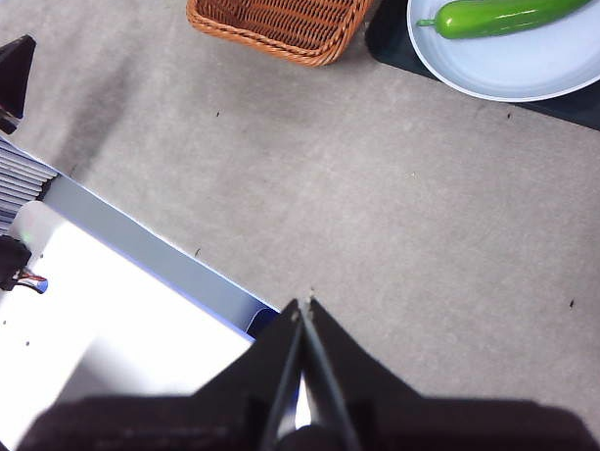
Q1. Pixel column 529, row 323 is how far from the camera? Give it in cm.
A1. The camera is 34.6 centimeters from pixel column 529, row 323.

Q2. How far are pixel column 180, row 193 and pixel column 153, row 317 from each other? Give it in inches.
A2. The distance is about 5.9 inches.

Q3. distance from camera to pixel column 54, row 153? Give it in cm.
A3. Estimated at 58.4 centimeters.

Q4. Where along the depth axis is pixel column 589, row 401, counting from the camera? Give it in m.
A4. Approximately 0.322 meters.

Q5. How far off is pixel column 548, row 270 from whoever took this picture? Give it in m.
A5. It's about 0.349 meters away.

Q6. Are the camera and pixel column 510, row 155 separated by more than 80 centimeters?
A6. nope

